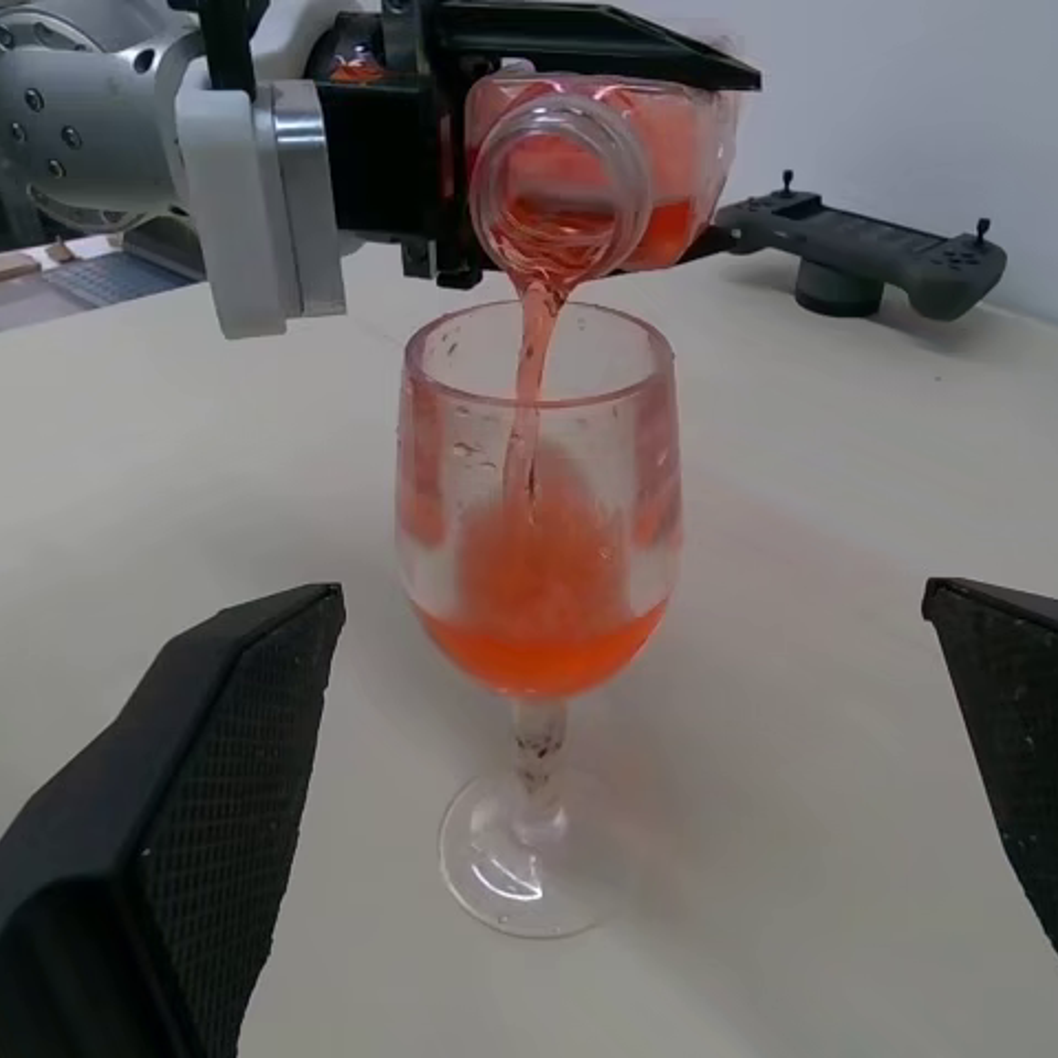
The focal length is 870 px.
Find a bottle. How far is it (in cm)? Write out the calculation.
Position in the image: (596, 170)
Edge pixels: (594, 275), (603, 75)
Size in the image = sqrt((603 - 594)^2 + (275 - 75)^2) = 200 px
Physical size: about 4.1 cm
Depth = focal length * physical size / size in the image = 870 * 4.1 / 200 = 17.8 cm
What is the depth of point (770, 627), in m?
0.366
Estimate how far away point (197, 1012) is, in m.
0.064
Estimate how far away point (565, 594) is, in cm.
18.6
